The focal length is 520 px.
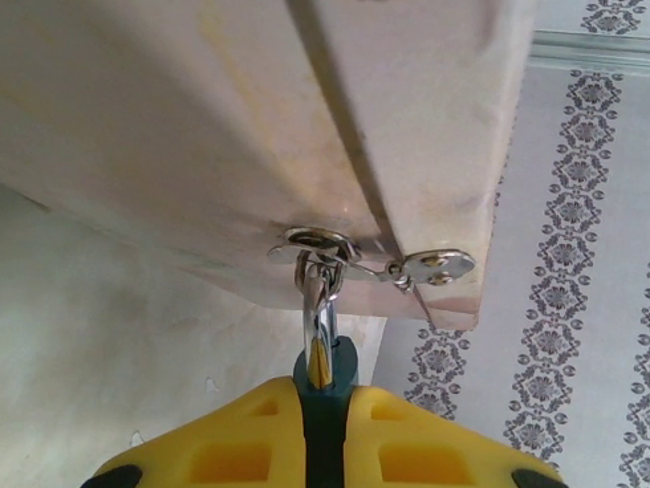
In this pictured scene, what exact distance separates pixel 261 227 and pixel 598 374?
69.0cm

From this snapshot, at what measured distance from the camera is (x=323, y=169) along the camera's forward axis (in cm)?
6.6

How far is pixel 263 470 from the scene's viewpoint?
7.3 cm

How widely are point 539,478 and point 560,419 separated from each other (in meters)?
0.68

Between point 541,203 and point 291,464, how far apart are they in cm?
73.0

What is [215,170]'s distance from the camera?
7.3 cm

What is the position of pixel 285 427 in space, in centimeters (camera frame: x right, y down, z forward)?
(-0.6, 2.6, 7.5)

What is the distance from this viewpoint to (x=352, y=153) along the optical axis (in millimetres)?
61

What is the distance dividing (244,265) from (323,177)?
0.207ft

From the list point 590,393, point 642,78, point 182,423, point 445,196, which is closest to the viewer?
point 445,196

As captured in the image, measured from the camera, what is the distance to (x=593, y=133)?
725 millimetres

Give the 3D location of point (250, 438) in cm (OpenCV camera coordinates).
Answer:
(-1.0, 2.7, 7.3)

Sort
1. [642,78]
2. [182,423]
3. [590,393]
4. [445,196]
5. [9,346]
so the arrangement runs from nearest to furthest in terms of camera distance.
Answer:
1. [445,196]
2. [9,346]
3. [182,423]
4. [590,393]
5. [642,78]

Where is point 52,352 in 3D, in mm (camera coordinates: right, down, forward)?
(-79, 31, 151)

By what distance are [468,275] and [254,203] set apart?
0.05 m

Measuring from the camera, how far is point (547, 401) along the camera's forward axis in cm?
66.9

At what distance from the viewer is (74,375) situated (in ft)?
0.53

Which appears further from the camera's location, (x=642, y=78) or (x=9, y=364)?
(x=642, y=78)

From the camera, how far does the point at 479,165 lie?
60 millimetres

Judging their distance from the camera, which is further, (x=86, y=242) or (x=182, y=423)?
(x=182, y=423)

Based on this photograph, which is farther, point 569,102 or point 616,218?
point 569,102

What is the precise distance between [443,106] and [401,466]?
1.96 inches

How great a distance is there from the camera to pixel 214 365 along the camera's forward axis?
250 millimetres
